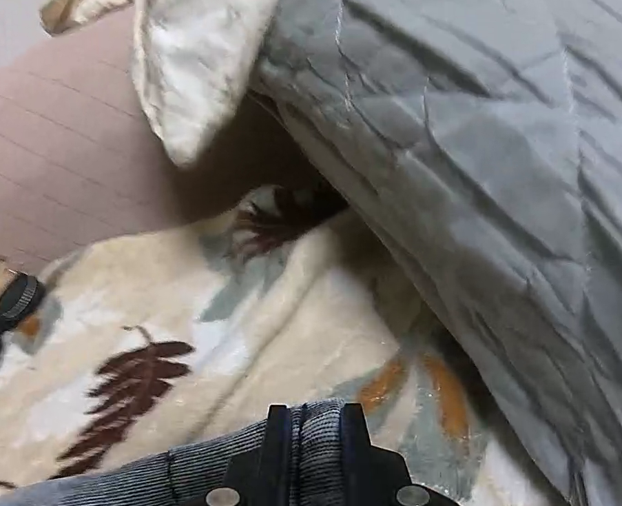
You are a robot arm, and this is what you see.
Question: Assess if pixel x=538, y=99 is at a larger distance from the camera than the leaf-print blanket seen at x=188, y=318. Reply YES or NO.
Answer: NO

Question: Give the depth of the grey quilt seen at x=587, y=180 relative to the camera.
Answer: Approximately 4.2 inches

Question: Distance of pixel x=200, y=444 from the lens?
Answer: Approximately 4.7 inches

